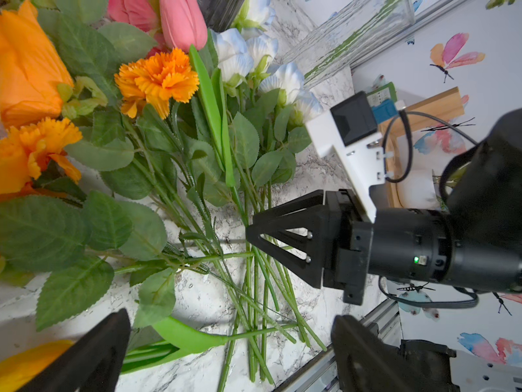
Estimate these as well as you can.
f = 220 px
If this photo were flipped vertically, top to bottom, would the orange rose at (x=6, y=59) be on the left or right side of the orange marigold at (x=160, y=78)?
Left
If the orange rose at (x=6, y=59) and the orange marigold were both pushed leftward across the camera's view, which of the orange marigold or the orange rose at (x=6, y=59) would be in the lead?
The orange rose
